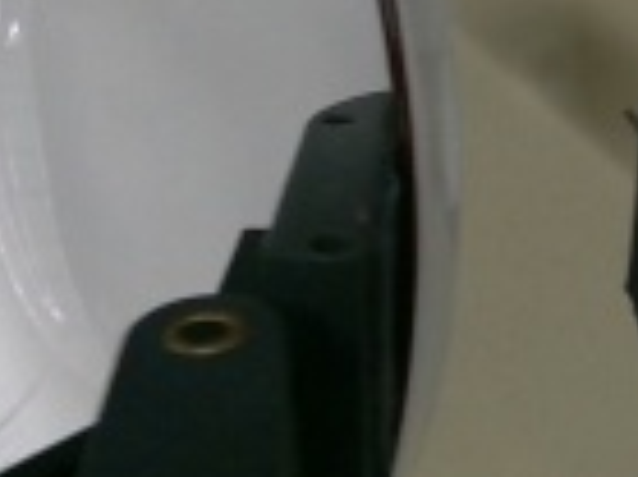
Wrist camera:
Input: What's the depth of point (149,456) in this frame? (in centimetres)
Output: 6
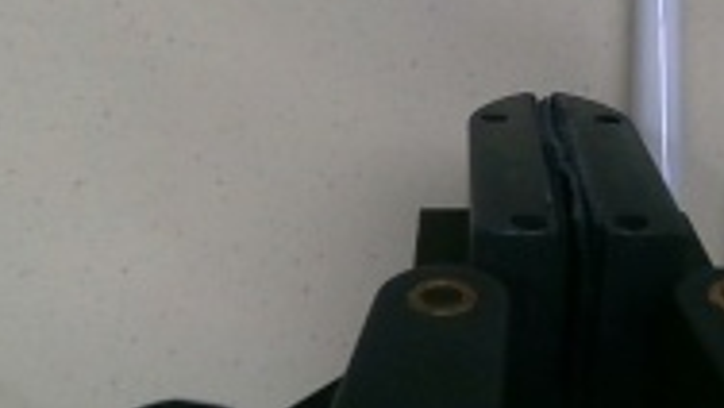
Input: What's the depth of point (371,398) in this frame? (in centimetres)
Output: 6
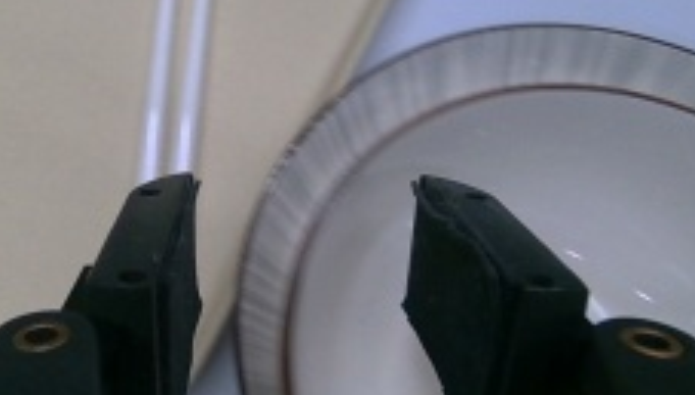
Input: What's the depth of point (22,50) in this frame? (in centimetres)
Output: 22
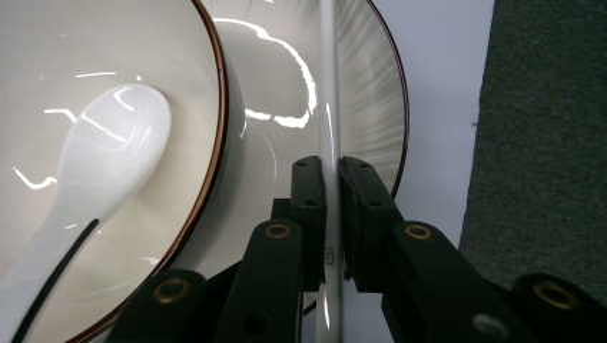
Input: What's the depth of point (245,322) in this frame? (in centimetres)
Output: 5
